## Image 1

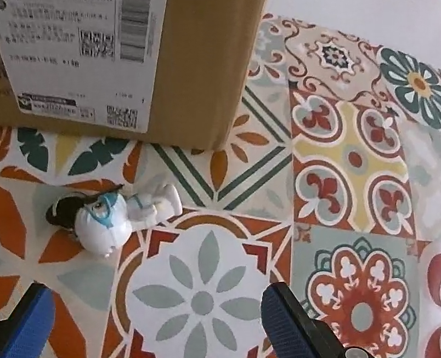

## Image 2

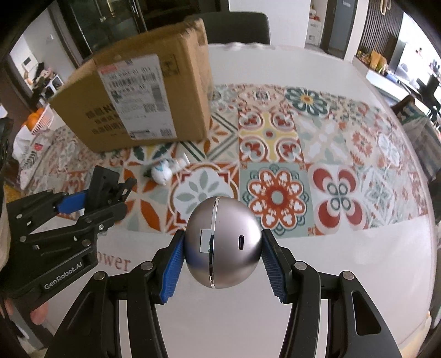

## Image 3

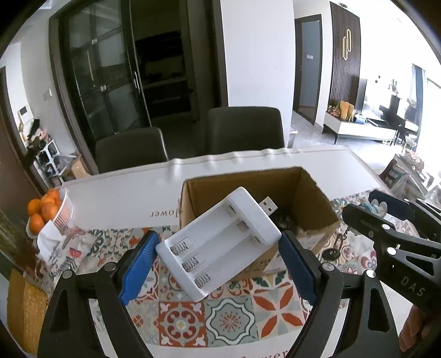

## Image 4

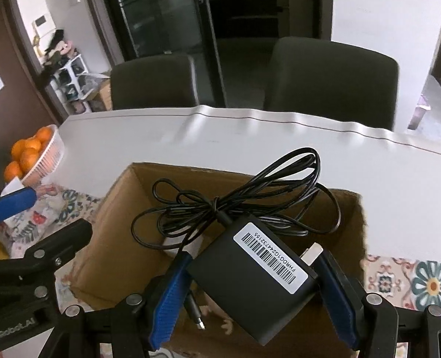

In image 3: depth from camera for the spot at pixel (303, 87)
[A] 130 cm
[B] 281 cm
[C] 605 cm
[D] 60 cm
[B] 281 cm
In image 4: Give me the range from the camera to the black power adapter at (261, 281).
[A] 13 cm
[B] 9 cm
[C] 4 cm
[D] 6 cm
[B] 9 cm
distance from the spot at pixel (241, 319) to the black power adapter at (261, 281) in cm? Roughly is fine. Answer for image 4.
2 cm
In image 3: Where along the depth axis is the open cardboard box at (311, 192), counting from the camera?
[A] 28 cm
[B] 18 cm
[A] 28 cm
